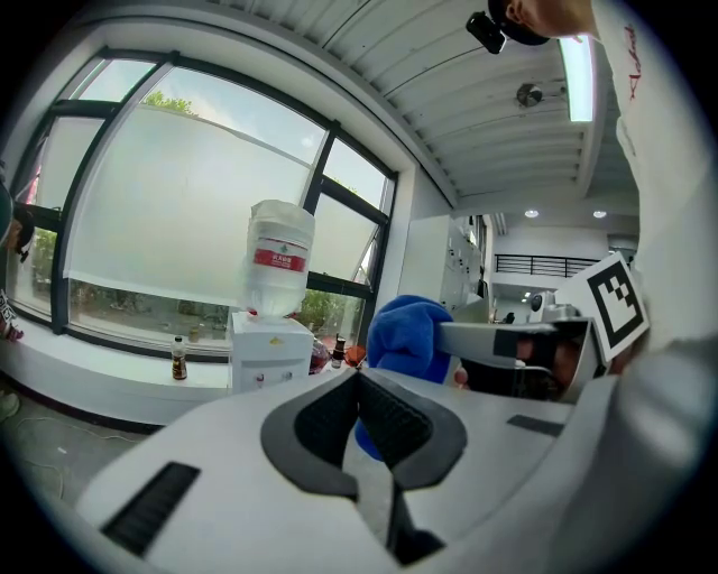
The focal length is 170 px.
(1) Next: the surface at 481,285 or the surface at 269,218, which is closer to the camera? Answer in a sentence.
Solution: Looking at the surface at 481,285 and the surface at 269,218, what sits nearer the lens is the surface at 269,218.
(2) How far away does the surface at 376,438 sit from the point where this was shot? Answer in a sentence.
Solution: The distance from the camera to the surface at 376,438 is 81 mm.
(3) Distance of the surface at 384,419 from the lens? Answer in a sentence.
Solution: From where the picture was taken, the surface at 384,419 is about 77 mm away.
(4) What distance separates the surface at 496,303 from the camera? Answer in a sentence.
Solution: From the viewpoint of this photo, the surface at 496,303 is 5878 mm away.
(5) Can you see whether the surface at 395,238 or the surface at 374,410 is farther from the camera? Answer in a sentence.
Solution: Looking at the surface at 395,238 and the surface at 374,410, the one further back is the surface at 395,238.
(6) Find the distance between the surface at 374,410 and the surface at 384,419. Answer in a sentence.
Solution: The segment joining the surface at 374,410 and the surface at 384,419 has a length of 10 mm.
